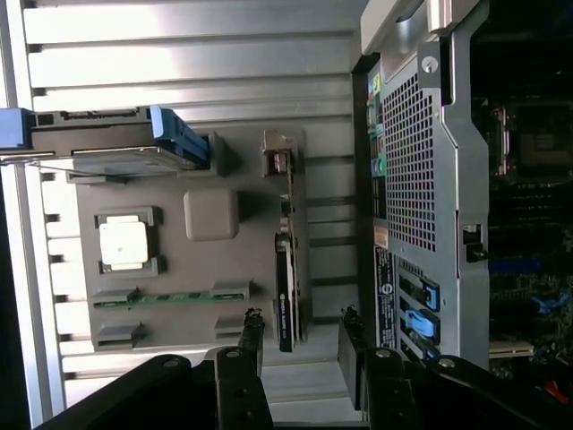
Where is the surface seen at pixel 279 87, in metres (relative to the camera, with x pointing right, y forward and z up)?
(-0.006, 0.337, 0.126)

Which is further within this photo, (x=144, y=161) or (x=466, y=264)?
(x=144, y=161)

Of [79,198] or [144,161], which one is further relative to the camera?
[79,198]

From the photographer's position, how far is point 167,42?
332 millimetres

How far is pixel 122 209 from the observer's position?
323 mm

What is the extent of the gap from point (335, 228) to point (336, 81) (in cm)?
14.2

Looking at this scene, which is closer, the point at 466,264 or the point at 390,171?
the point at 466,264

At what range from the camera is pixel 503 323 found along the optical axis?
0.342m

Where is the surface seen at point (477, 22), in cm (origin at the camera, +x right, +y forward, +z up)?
(10.4, 18.9, 10.6)

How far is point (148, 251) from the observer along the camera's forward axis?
0.323 metres

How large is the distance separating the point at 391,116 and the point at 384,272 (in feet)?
0.479

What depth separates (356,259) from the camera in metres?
0.349

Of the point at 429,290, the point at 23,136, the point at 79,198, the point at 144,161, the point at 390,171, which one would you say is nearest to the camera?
the point at 23,136

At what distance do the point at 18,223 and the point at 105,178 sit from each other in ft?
0.388

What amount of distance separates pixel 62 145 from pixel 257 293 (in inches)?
8.46

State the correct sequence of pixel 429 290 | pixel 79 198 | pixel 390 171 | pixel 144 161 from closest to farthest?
1. pixel 429 290
2. pixel 144 161
3. pixel 390 171
4. pixel 79 198

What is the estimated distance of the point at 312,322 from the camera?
35.3cm

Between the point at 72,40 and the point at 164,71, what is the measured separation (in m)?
0.090

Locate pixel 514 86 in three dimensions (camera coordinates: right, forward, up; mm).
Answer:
(213, 324, 123)

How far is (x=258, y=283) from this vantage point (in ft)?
1.128

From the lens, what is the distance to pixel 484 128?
327 millimetres

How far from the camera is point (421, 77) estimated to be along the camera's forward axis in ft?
0.621

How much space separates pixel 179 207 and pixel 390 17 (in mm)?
234
